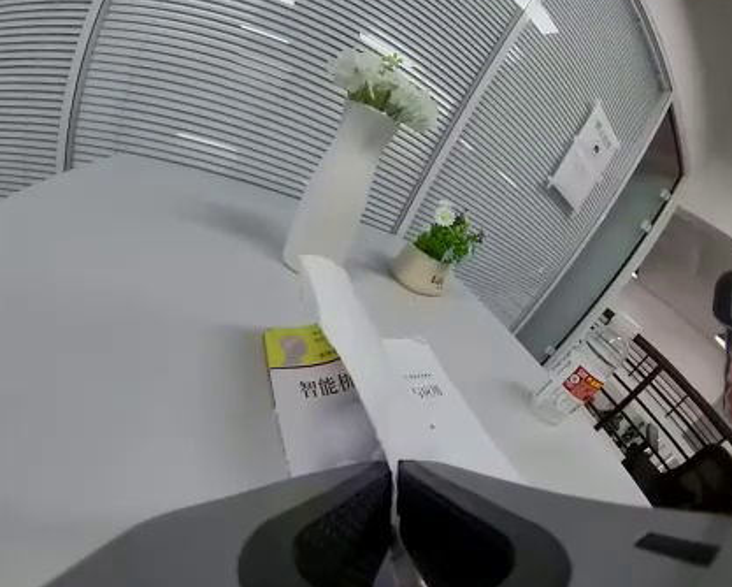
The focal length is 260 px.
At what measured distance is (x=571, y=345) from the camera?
195.8 centimetres

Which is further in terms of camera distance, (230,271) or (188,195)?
(188,195)

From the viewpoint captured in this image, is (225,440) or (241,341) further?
(241,341)

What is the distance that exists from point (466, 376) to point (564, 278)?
7.974 feet

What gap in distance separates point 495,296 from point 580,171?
0.791 metres

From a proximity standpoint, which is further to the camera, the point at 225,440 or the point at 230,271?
the point at 230,271

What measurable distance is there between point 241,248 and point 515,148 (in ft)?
3.527

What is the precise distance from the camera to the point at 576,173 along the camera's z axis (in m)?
1.024

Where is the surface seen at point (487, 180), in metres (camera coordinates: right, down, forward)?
(0.474, -0.468, 0.972)

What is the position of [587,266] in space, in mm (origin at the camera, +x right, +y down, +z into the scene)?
(1964, -301, 1919)

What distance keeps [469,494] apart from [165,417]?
0.182 meters

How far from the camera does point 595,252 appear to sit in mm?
1869

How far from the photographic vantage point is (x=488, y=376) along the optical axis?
1.182 feet

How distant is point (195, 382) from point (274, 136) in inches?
30.01

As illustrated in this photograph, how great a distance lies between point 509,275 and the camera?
1.311 metres

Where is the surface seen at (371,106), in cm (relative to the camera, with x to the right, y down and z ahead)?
(0.2, -23.2, 29.9)

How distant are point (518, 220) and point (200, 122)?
50.23 inches

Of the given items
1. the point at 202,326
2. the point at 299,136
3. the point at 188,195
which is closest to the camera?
the point at 202,326

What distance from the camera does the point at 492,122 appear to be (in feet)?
2.762

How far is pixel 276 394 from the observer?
18.6 centimetres

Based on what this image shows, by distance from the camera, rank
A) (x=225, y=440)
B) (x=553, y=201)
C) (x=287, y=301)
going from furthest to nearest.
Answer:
(x=553, y=201) → (x=287, y=301) → (x=225, y=440)

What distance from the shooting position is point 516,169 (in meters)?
0.972

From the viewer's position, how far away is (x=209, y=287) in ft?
0.921
